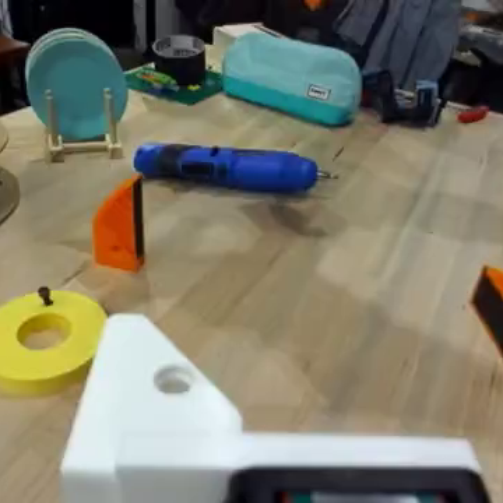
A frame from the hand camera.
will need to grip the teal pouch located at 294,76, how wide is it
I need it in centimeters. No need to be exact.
Measured across, the teal pouch located at 294,76 comes to 10 centimeters.
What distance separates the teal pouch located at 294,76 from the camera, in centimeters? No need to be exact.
The camera is separated from the teal pouch located at 294,76 by 76 centimeters.
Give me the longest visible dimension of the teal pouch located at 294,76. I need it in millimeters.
The longest side of the teal pouch located at 294,76 is approximately 225 millimeters.
